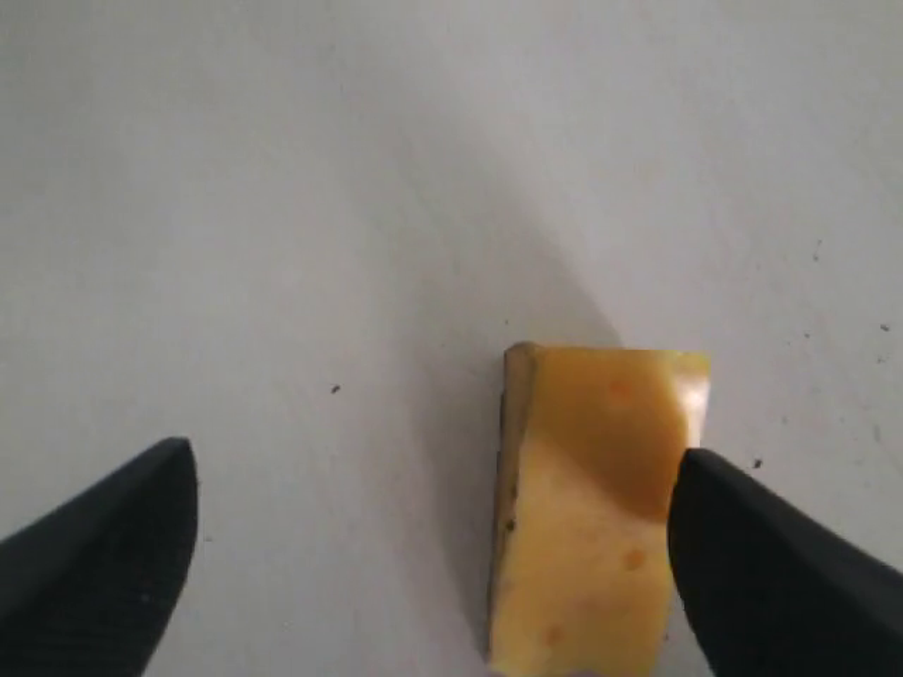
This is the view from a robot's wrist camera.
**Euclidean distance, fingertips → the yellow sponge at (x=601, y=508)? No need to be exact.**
roughly 3 cm

